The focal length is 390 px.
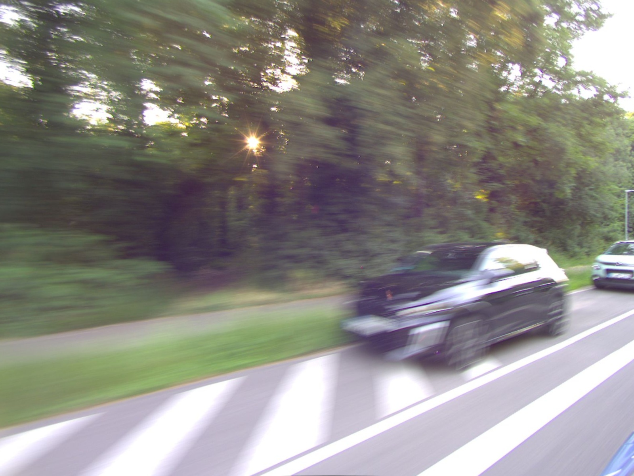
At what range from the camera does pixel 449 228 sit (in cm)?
1686

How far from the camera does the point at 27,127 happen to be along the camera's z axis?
8.30 metres

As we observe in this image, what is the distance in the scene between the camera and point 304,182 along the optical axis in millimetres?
11459

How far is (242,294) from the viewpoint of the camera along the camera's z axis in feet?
31.5

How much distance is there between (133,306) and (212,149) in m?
10.0

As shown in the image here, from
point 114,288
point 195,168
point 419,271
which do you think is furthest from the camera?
point 195,168

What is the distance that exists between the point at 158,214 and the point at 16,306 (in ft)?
30.0

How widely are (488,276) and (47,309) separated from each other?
7373mm

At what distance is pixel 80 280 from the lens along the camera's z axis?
25.5 ft

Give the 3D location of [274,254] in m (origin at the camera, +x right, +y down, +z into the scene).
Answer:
(-1.27, 0.48, 11.92)

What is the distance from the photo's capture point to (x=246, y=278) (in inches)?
460

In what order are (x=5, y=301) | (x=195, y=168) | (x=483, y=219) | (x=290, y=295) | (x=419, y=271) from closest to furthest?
(x=419, y=271) < (x=5, y=301) < (x=290, y=295) < (x=195, y=168) < (x=483, y=219)

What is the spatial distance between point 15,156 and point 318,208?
288 inches

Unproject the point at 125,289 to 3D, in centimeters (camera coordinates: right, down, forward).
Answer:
(-397, 104, 837)

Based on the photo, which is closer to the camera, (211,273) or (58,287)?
(58,287)

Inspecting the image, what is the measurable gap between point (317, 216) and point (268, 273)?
228 cm

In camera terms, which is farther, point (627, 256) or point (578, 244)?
point (578, 244)

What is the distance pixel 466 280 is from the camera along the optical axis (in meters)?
4.84

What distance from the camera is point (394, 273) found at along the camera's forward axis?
5929mm

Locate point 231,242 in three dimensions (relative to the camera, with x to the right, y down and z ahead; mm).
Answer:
(-5892, 258, 27347)

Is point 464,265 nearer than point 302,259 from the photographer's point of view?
Yes

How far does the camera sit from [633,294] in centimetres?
1019

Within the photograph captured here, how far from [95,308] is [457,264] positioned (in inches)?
255
